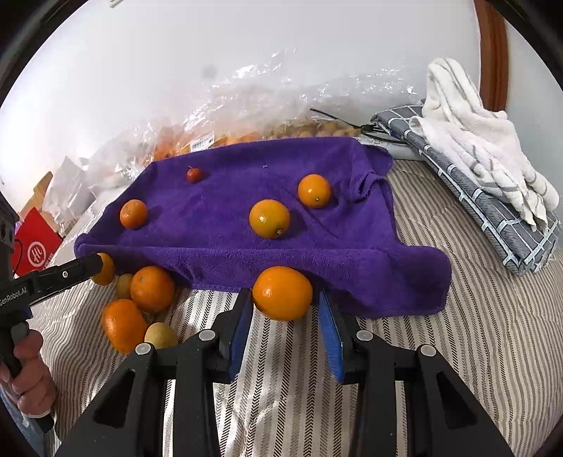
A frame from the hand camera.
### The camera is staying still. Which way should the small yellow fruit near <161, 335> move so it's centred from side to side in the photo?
Right.

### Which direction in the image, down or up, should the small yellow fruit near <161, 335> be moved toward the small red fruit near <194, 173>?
Up.

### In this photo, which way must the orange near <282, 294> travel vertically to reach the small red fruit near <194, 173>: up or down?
Up.

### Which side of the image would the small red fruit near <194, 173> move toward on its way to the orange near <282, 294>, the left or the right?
Right.

